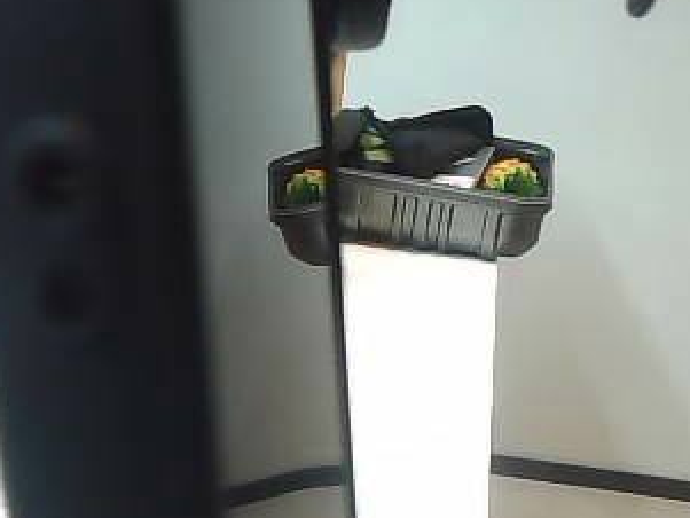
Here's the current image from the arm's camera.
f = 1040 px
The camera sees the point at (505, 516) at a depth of 2.21 m.
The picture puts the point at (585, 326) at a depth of 2.25 m.
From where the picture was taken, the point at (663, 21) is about 2.05 m away.
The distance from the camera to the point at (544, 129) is 2.15 m.
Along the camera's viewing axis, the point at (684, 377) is 2.23 m out.
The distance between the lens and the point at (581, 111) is 2.13 m.
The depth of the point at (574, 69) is 2.11 m.
